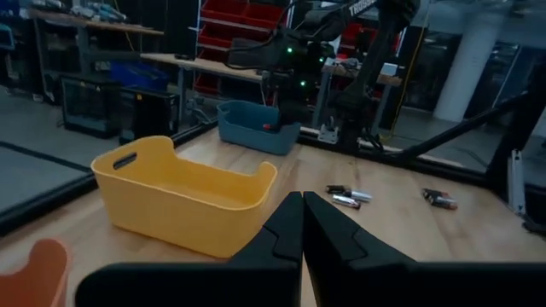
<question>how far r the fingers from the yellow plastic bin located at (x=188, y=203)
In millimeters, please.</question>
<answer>205</answer>
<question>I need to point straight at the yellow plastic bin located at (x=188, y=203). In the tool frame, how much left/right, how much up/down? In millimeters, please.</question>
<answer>100 to the left, then 89 down</answer>
